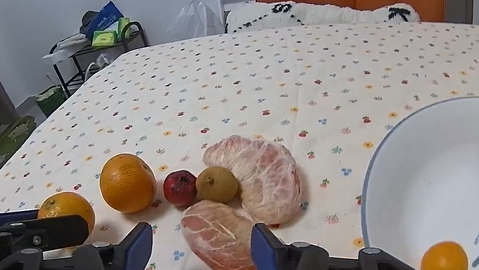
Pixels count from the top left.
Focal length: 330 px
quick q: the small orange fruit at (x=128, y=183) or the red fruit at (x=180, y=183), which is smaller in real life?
The red fruit
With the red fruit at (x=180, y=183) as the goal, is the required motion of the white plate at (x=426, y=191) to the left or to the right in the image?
Left
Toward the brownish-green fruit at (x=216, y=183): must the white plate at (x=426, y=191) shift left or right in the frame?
Left
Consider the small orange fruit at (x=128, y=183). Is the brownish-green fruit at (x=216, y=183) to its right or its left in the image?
Right
